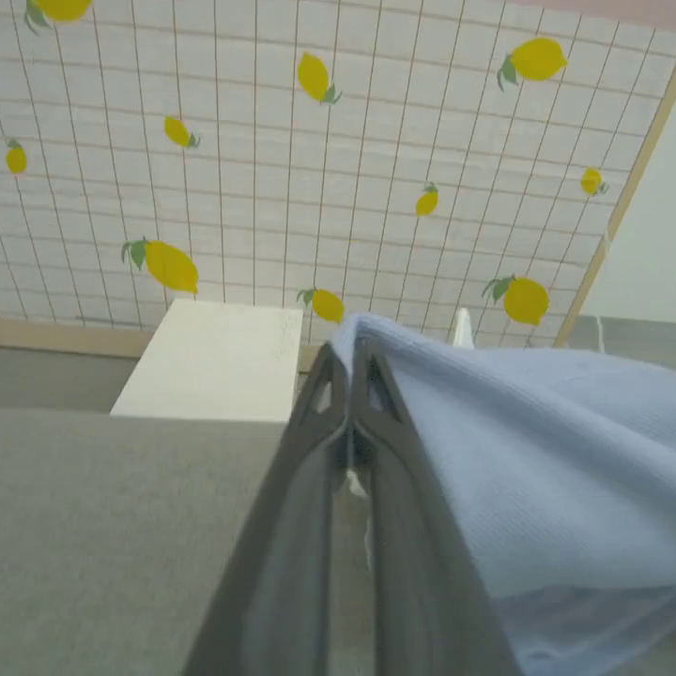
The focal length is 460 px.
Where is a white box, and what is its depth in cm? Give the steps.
Location: (212, 361)
Edge pixels: (141, 355), (297, 370)
Size in the image = sqrt((297 - 141)**2 + (370 - 355)**2) = 157 px
Physical size ~ 21.0 cm
Depth = focal length * physical size / size in the image = 460 * 21.0 / 157 = 61.5 cm
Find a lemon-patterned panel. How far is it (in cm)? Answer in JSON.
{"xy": [297, 141], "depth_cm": 59.4}
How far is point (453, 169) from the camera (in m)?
0.612
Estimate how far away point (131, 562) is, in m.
0.198
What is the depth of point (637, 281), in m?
0.903
